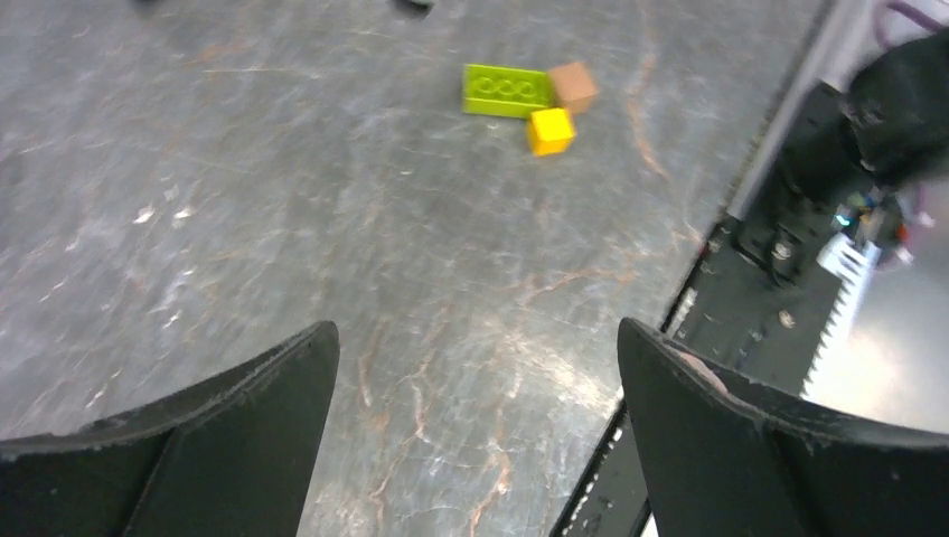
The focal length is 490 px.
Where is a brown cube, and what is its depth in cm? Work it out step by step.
Pixel: (573, 85)
Edges: (567, 64), (581, 112)
Apparent span = √((581 - 567)² + (112 - 64)²) = 50 px
Actual span ≈ 3.9 cm
Depth = focal length · actual span / apparent span = 490 · 3.9 / 50 = 38.2 cm
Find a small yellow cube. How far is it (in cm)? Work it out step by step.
Pixel: (551, 131)
Edges: (546, 108), (555, 153)
Apparent span = √((555 - 546)² + (153 - 108)²) = 46 px
Actual span ≈ 3.5 cm
Depth = focal length · actual span / apparent span = 490 · 3.5 / 46 = 37.3 cm
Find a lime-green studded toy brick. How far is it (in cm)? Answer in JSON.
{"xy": [506, 91], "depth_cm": 38.1}
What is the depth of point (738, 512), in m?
0.080
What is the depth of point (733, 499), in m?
0.081
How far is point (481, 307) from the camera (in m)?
0.350
